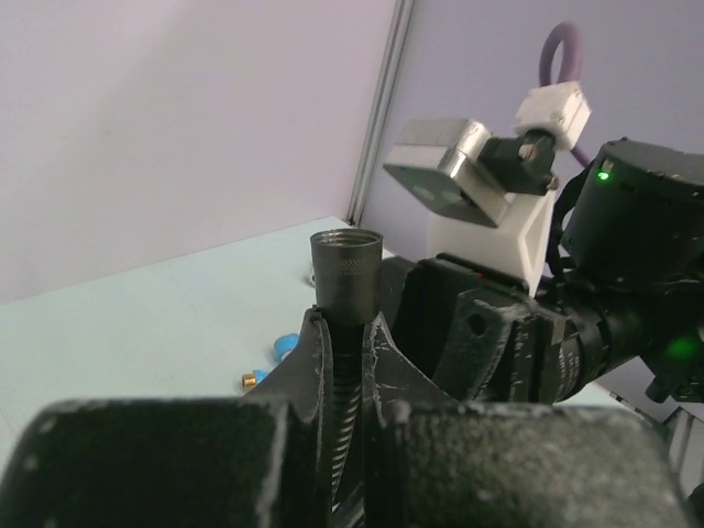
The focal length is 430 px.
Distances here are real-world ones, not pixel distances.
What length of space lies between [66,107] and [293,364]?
564 millimetres

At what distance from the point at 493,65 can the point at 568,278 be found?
25.41 inches

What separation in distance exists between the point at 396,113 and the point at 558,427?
3.046 ft

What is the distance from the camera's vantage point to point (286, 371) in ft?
0.321

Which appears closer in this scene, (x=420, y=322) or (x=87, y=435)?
(x=87, y=435)

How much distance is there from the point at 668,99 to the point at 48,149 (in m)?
0.818

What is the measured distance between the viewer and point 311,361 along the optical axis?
4.10 inches

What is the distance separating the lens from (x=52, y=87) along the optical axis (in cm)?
48.7

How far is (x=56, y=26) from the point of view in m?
0.463

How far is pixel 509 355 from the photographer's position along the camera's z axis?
0.159 m

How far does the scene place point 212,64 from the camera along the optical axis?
1.995 ft

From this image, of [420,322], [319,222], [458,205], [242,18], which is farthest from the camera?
[319,222]

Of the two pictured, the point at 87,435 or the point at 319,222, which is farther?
the point at 319,222

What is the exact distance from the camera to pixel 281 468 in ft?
0.121

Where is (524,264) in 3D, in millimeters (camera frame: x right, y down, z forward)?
(70, -1, 177)

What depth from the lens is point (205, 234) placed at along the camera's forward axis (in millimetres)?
755

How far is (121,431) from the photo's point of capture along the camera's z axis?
38mm

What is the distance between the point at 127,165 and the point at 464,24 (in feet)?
2.003

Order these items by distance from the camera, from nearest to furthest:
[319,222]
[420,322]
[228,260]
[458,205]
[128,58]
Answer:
[458,205]
[420,322]
[128,58]
[228,260]
[319,222]

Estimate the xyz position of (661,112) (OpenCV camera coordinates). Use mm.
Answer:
(435, -220, 605)

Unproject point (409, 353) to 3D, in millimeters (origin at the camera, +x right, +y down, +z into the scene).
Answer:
(25, 40, 202)

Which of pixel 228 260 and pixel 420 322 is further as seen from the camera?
pixel 228 260

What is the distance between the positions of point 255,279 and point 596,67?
63.1 centimetres
